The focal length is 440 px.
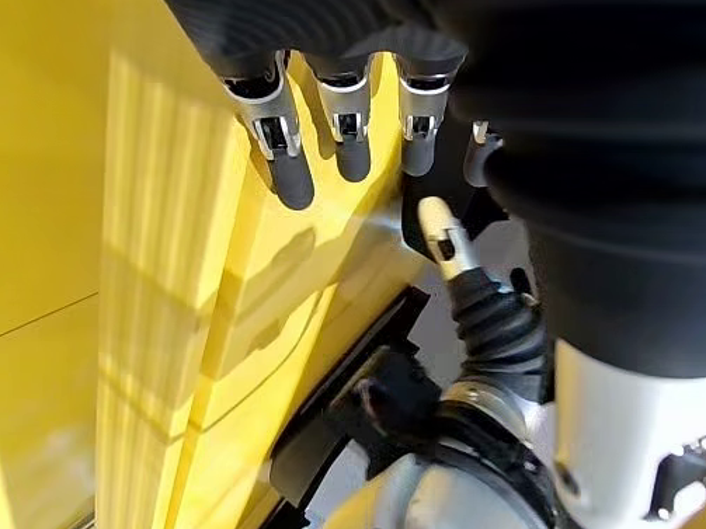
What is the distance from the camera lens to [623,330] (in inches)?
2.35

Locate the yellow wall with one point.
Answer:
[31, 185]

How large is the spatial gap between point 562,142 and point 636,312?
2.5 cm

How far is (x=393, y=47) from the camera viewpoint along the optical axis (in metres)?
0.087

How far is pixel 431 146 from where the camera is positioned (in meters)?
0.169

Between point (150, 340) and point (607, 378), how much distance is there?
17.7 centimetres

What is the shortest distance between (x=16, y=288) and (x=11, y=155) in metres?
0.147

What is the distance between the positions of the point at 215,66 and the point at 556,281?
0.264ft

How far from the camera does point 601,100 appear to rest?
0.045 metres

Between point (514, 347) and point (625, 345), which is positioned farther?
point (514, 347)

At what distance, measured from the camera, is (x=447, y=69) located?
126 mm

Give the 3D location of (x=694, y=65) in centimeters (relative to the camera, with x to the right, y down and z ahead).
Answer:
(3.2, -1.9, 4.0)

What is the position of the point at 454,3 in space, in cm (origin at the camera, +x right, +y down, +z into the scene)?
(1.2, -3.1, 5.1)

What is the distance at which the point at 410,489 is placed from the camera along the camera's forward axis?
0.165 metres

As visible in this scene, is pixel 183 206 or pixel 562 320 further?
pixel 183 206

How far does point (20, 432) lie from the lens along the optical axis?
1.924 feet

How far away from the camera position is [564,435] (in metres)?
0.084

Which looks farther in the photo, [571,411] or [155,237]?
[155,237]
